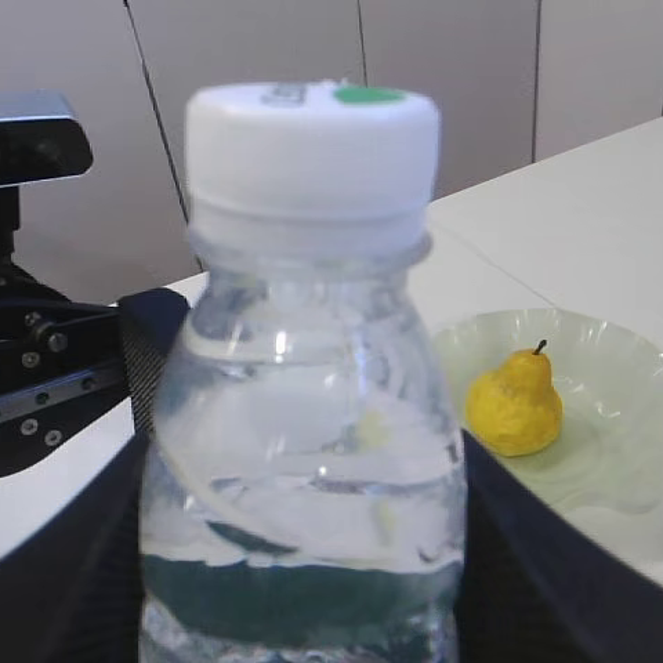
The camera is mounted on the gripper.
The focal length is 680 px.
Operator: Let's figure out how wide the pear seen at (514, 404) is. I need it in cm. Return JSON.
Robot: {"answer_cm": 7.5}
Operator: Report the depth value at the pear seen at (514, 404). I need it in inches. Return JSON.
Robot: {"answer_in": 21.5}
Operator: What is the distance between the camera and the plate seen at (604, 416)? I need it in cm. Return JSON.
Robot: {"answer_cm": 59.5}
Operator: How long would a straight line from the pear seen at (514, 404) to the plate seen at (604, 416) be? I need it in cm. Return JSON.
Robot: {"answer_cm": 10.6}
